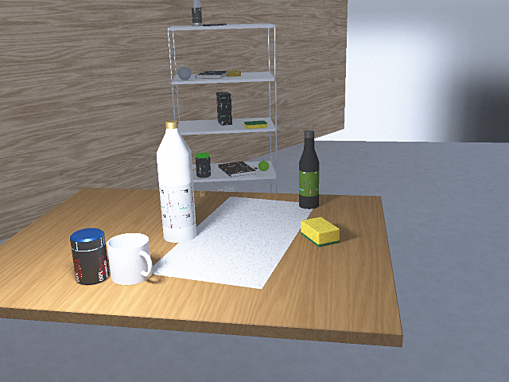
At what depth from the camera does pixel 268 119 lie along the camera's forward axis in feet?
10.056

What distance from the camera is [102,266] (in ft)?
3.988

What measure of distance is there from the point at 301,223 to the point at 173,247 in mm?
340

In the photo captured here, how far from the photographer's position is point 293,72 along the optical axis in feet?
18.213

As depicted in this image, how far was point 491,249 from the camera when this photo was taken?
321.7 cm

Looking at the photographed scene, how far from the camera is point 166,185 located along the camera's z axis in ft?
4.513

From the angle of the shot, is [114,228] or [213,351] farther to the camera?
[213,351]

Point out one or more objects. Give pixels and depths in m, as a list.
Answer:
- can (89, 255): 1.189 m
- bottle (176, 186): 1.373 m

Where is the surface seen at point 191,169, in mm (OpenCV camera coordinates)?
(-162, -54, 1394)

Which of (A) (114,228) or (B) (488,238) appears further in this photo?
(B) (488,238)

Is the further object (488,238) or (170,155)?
(488,238)

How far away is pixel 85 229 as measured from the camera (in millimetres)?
1233

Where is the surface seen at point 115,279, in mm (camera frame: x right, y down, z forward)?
(-309, 198, 1213)

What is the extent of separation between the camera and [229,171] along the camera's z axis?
296.4 centimetres

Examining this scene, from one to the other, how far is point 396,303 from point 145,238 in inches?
22.51

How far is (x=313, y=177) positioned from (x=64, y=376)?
1.357 m

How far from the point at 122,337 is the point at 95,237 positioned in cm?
139.2

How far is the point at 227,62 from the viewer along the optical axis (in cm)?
479.8
